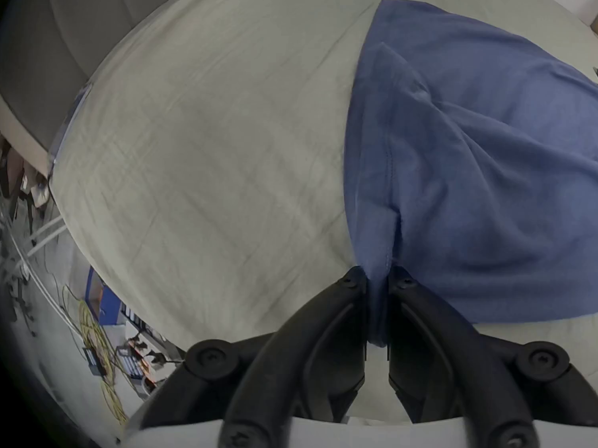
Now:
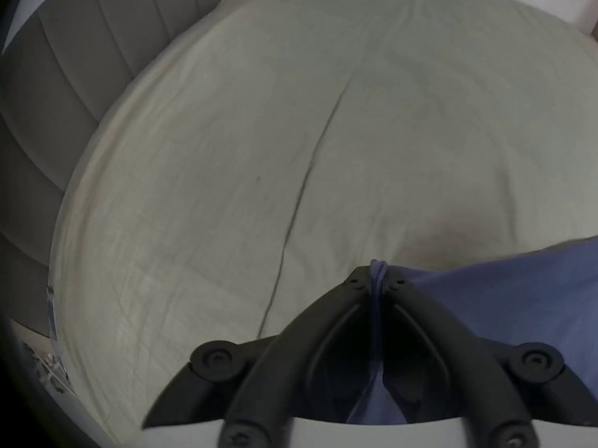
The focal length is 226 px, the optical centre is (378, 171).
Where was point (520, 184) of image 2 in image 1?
[503, 23]
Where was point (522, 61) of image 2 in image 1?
[515, 0]
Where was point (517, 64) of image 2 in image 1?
[512, 0]
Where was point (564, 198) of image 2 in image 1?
[532, 40]
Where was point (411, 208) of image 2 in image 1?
[447, 7]
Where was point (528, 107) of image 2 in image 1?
[513, 11]
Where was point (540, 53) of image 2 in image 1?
[531, 4]
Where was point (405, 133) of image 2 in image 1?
out of view
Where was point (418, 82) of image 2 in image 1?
out of view
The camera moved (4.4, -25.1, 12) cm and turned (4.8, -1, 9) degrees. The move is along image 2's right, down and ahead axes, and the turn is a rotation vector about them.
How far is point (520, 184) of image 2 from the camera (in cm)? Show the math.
Match in image 1: (503, 23)
Lens distortion: too large to triangulate
Depth ≈ 17.0 cm
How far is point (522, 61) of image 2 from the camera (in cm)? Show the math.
Match in image 1: (515, 0)
Lens distortion: too large to triangulate
Depth ≈ 28.1 cm
